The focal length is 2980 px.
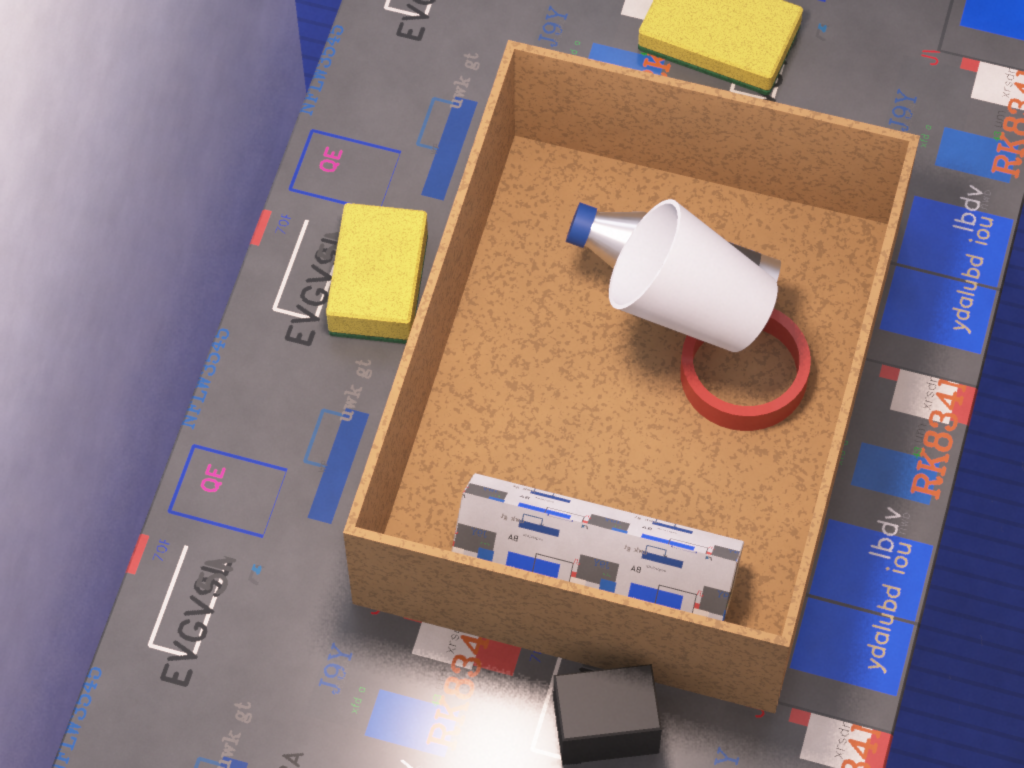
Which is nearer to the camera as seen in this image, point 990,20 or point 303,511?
point 303,511

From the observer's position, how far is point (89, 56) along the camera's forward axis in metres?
2.24

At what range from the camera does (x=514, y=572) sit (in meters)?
1.94

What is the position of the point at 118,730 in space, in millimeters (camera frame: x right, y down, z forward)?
(-267, 235, 2020)

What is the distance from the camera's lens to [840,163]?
2140 millimetres

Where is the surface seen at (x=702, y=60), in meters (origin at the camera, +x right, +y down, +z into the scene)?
(0.143, -0.243, 2.243)

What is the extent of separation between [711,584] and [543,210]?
34.0cm

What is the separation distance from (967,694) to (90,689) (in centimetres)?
101.5

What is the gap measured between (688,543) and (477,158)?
1.013 feet

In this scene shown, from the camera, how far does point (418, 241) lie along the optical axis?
2.15m

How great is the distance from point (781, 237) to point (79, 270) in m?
0.57

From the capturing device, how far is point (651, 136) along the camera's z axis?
85.76 inches

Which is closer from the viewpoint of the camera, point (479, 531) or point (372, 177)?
point (479, 531)

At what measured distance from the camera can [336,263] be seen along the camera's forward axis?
2.15m

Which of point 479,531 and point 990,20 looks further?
point 990,20

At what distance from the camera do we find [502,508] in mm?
2030

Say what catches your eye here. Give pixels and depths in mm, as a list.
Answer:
- sponge (724, 37): 2241 mm
- block (607, 714): 1973 mm

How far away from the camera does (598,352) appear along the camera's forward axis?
2.15 metres
